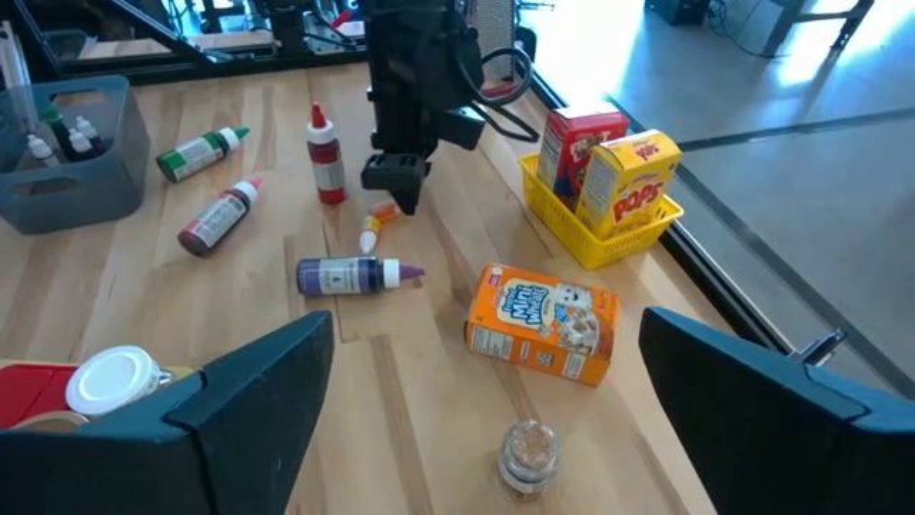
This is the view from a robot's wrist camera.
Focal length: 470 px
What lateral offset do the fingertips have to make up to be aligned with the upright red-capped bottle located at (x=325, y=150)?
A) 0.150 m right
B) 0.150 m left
B) 0.150 m left
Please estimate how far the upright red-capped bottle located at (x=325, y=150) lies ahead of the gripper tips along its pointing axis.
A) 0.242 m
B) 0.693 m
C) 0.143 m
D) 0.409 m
D) 0.409 m
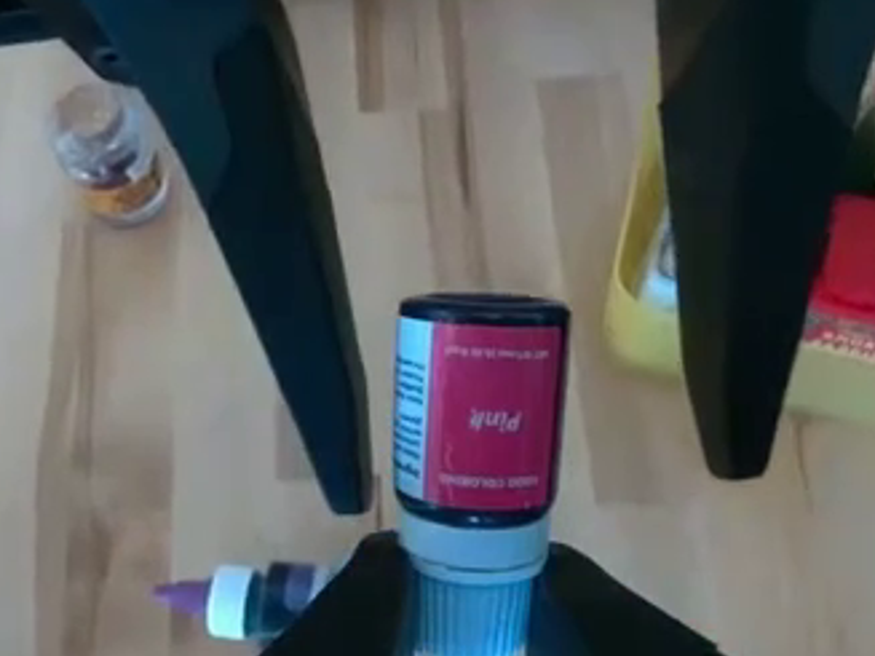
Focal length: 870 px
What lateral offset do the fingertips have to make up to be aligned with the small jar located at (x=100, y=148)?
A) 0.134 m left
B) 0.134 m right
A) 0.134 m left
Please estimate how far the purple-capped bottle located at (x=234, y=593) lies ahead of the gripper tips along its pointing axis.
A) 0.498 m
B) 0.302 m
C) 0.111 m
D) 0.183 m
D) 0.183 m
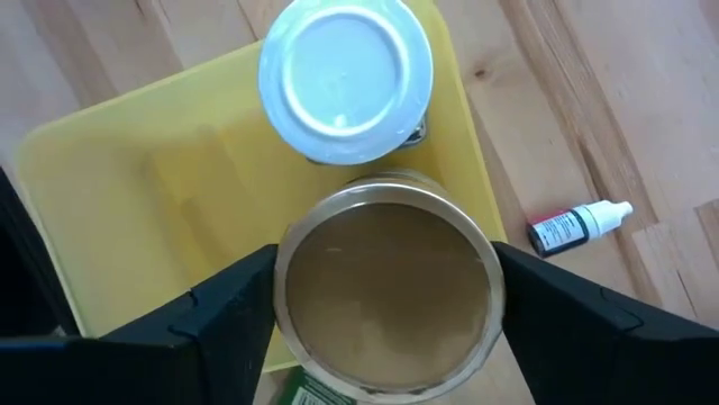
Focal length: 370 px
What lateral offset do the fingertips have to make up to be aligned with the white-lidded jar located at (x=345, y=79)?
0.014 m left
